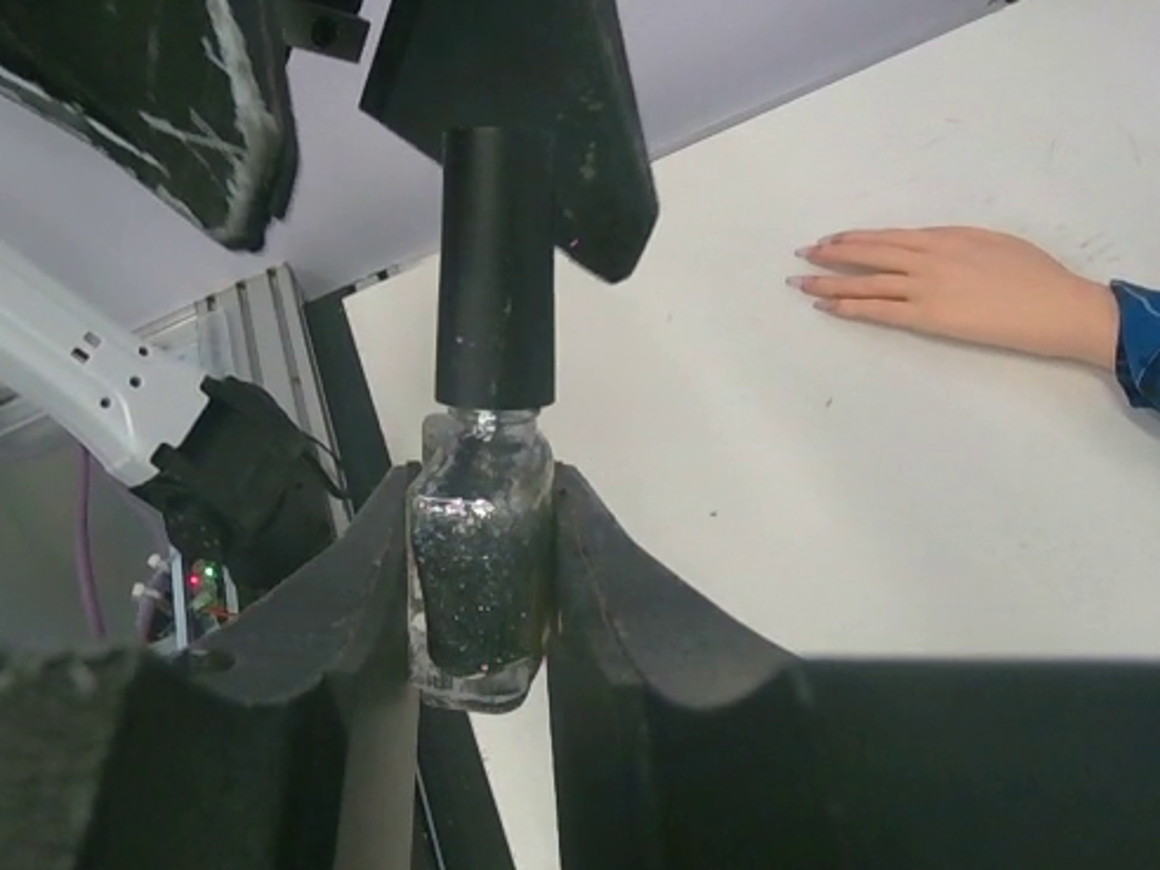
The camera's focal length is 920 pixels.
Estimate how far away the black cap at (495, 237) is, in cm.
11.1
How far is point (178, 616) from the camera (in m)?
0.597
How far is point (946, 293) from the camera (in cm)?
55.5
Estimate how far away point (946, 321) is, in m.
0.552
